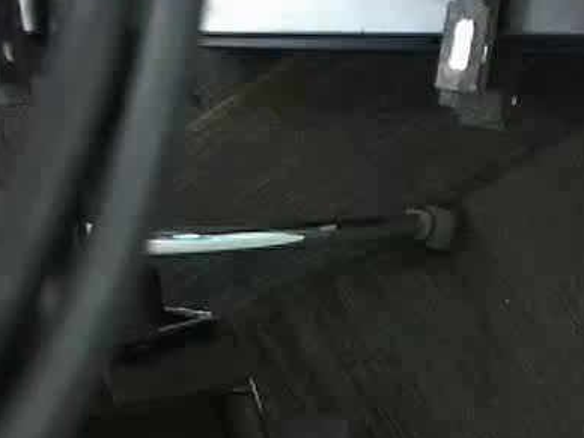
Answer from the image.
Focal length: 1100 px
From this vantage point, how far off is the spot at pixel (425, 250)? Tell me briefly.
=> Maybe 1.29 m.
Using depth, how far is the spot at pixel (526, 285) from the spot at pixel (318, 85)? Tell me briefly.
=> It's about 0.34 m.
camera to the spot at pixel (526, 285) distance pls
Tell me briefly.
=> I'd estimate 1.26 m.
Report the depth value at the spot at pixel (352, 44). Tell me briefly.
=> Depth: 0.49 m.
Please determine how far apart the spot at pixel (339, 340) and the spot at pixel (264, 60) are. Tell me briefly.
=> It's about 0.34 m.
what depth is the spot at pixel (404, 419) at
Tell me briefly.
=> About 1.31 m.
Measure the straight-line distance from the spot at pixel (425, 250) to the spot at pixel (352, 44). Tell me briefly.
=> Looks like 0.82 m.
